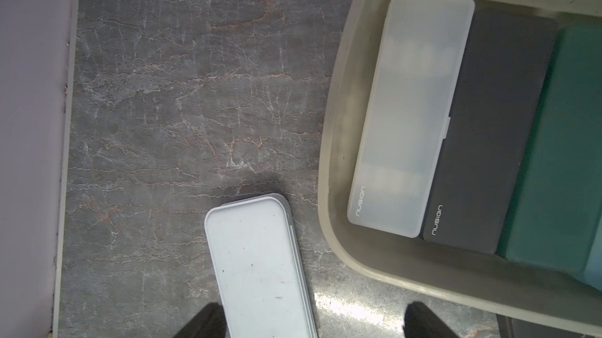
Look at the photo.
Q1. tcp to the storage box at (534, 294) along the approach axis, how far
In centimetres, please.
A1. 7.1 centimetres.

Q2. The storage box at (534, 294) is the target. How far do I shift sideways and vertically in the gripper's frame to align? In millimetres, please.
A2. Right 192 millimetres, down 76 millimetres.

